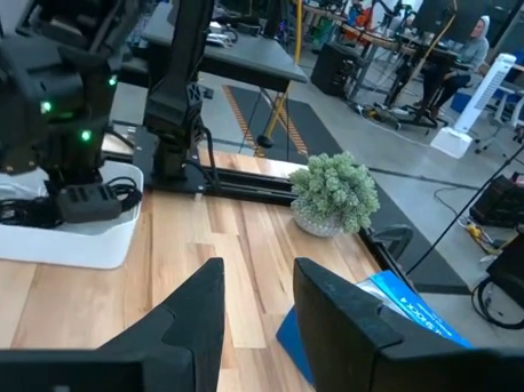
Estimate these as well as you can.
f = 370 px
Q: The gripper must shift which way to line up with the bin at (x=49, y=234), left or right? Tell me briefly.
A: Going by the photo, left.
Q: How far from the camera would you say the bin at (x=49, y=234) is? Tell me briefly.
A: 41.7 centimetres.
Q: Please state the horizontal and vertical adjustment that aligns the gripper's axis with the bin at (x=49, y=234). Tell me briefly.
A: It's 21.5 centimetres to the left and 12.0 centimetres down.
